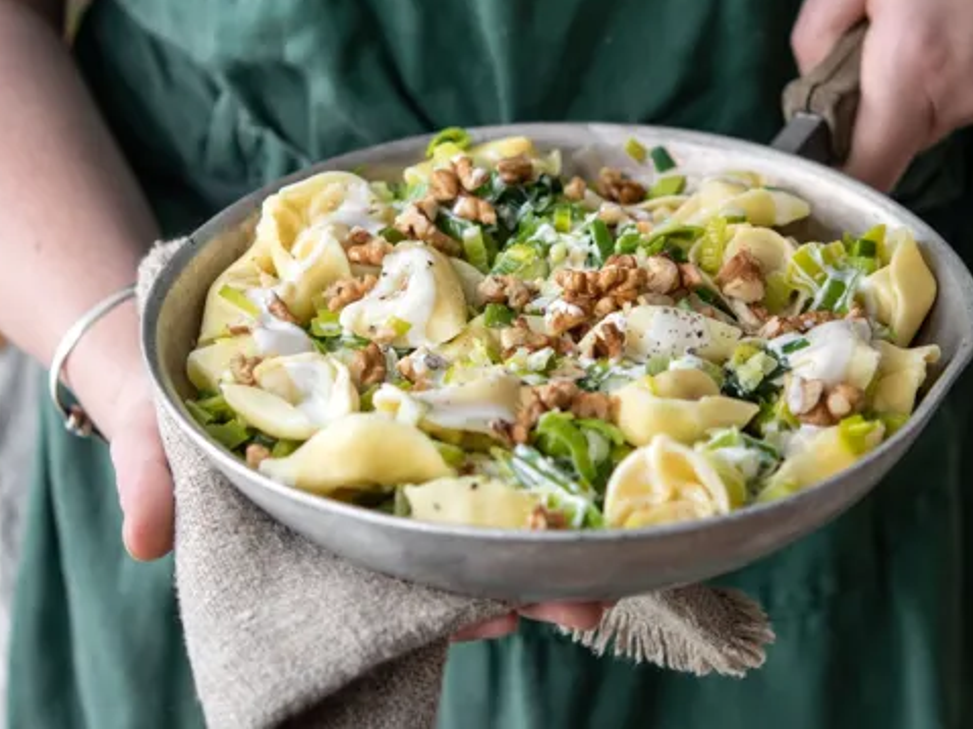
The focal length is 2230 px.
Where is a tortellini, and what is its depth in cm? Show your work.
Pixel: (359, 457)
Opposite edges: (259, 467), (438, 451)
Size in pixels = sqrt((438 - 259)**2 + (467 - 451)**2) = 180 px
Physical size ~ 5.9 cm
Distance from the camera = focal length * physical size / size in pixels = 2230 * 5.9 / 180 = 73.1 cm
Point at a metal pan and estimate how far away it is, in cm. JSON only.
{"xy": [577, 548], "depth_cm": 69.0}
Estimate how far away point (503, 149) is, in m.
0.877
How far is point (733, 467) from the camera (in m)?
0.738
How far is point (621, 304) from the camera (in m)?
0.798
